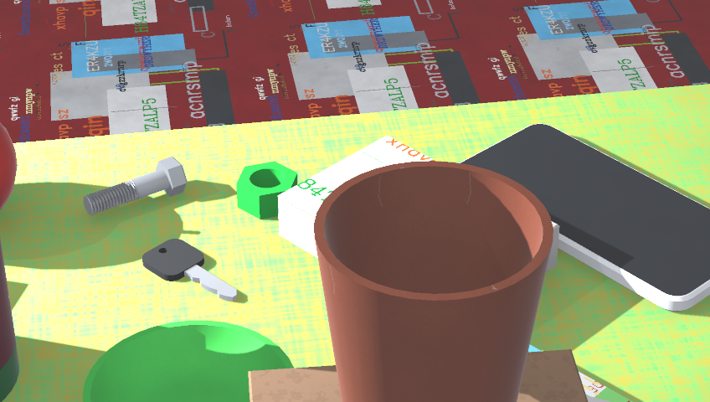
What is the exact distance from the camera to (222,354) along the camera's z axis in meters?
0.69

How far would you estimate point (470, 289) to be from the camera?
1.765 ft

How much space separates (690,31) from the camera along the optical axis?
280.0 cm

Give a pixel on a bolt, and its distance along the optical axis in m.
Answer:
(140, 187), 0.790 m

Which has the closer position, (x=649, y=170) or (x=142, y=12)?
(x=649, y=170)

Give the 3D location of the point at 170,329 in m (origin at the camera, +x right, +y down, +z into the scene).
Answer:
(-0.076, 0.053, 0.692)

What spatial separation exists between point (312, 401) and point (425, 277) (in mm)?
64

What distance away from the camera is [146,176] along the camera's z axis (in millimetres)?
794

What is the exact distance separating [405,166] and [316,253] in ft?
0.80

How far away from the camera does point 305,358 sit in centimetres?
70.4

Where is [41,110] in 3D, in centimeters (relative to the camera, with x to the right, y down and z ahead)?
(-48.3, -14.0, 260.4)

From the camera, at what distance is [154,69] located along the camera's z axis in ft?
8.87

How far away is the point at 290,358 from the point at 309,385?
129 millimetres

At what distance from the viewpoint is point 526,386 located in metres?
0.57

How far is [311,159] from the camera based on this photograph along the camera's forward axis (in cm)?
82.8

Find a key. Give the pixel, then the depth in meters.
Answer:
[183,264], 0.753 meters

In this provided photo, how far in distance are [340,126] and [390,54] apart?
74.75 inches

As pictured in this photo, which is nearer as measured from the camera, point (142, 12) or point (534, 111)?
point (534, 111)

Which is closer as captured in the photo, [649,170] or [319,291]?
[319,291]
